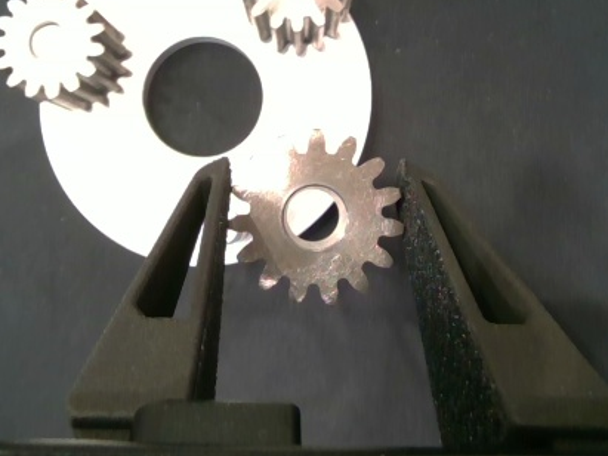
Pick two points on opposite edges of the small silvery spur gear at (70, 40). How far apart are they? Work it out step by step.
Real size ~ 4.0 cm
Opposite edges: (23, 90), (97, 13)
Size in pixels = sqrt((97 - 23)**2 + (90 - 13)**2) = 107 px
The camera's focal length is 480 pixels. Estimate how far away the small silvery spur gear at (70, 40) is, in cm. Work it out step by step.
Distance from the camera = focal length * real size / size in pixels = 480 * 4.0 / 107 = 17.9 cm
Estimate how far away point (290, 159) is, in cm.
11.3
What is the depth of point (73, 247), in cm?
20.8
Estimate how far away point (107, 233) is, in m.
0.202
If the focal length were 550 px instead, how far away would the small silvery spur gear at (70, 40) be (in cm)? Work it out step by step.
Distance from the camera = focal length * real size / size in pixels = 550 * 4.0 / 107 = 20.6 cm
